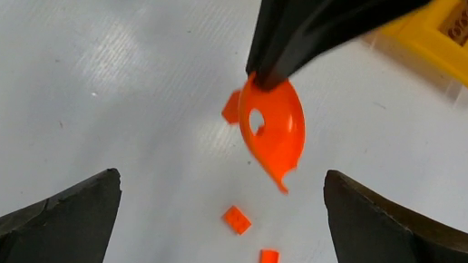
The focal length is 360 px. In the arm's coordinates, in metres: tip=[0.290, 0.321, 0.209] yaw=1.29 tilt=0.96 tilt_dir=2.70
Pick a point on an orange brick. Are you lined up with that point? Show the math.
Orange brick: at (235, 218)
Going straight down, the gripper lands at: (183, 166)
Gap right in the picture: about 0.050 m
Gap up in the picture: about -0.049 m
Picture right, in the arm's axes = (cos(yaw), sin(yaw)) = (cos(1.29), sin(1.29)) = (0.277, 0.961)
Picture up, in the arm's axes = (-sin(yaw), cos(yaw)) = (-0.961, 0.277)
Move = gap right * picture right + gap up * picture up = 0.050 * (0.277, 0.961) + (-0.049) * (-0.961, 0.277) = (0.061, 0.034) m
New position = tip + move = (0.290, 0.321) + (0.061, 0.034) = (0.351, 0.355) m
Distance to move = sqrt(0.061^2 + 0.034^2) = 0.070 m
Lined up (within 0.02 m)? 0.070 >= 0.02, so no
